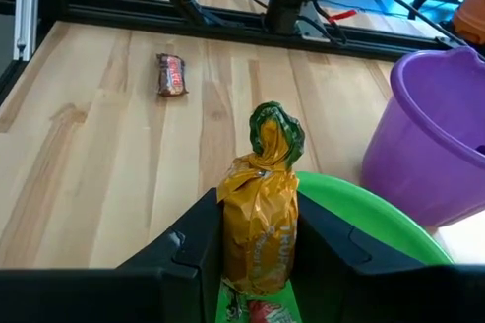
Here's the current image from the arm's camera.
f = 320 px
> How wide is the dark brown bar at x=171, y=73 where the fingers would close on it?
3.4 centimeters.
